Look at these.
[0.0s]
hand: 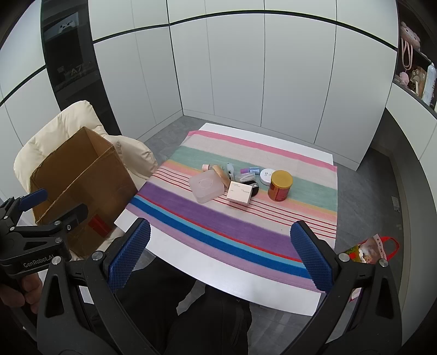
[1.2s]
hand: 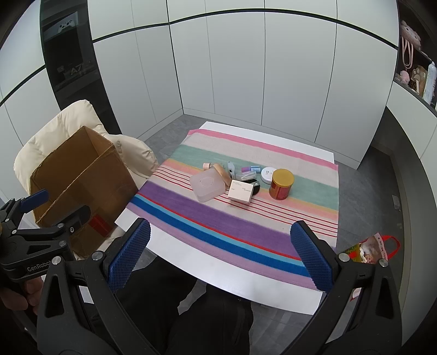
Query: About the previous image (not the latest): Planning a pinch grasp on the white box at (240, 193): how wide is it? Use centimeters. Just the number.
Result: 5.4
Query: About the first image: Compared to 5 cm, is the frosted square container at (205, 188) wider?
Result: yes
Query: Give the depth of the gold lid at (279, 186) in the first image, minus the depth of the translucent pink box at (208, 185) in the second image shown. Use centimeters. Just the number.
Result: -5.8
